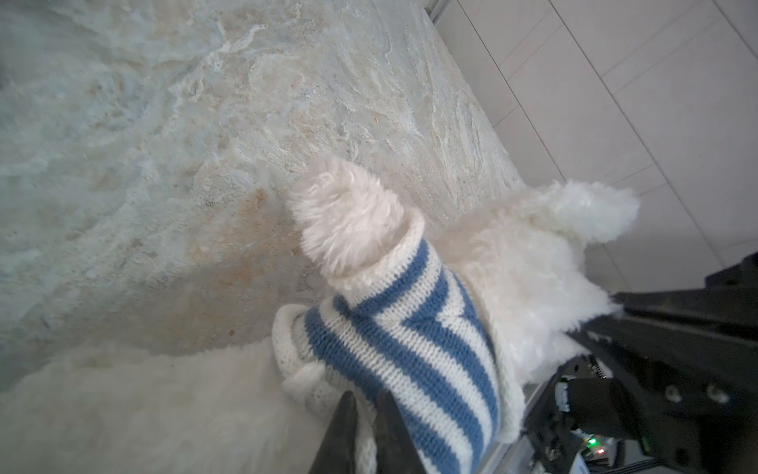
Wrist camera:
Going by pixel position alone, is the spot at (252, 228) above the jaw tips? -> Yes.
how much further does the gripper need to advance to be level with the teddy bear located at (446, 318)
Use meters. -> Approx. 0.018m.
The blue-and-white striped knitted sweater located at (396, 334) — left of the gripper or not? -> No.
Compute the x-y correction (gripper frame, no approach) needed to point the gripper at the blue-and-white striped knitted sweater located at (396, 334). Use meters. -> 0.012m to the right; 0.020m up.
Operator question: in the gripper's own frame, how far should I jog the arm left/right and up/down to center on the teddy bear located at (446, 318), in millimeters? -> 32mm to the right; 21mm up.
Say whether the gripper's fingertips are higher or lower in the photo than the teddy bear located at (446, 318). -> Lower.
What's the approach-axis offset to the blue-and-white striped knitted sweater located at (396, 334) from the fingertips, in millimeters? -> Approx. 11mm.
